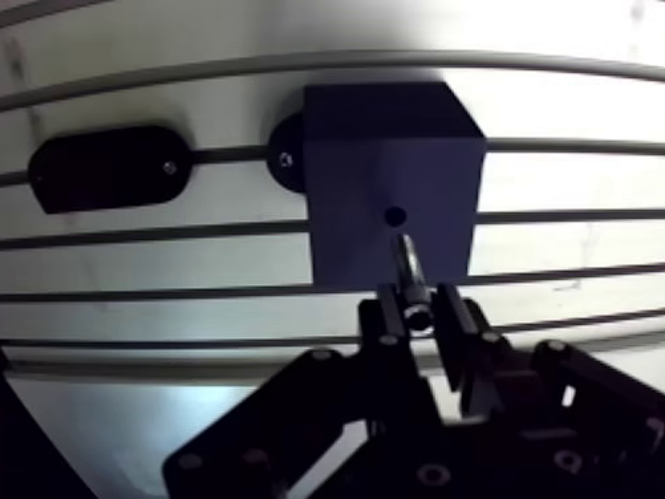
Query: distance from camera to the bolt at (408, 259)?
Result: I'd say 19.1 centimeters.
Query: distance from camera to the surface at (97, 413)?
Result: I'd say 39.9 centimeters.
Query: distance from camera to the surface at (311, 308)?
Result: I'd say 34.4 centimeters.
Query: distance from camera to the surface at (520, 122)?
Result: I'd say 26.6 centimeters.
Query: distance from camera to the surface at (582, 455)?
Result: I'd say 8.1 centimeters.
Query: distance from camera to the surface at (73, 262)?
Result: I'd say 31.5 centimeters.
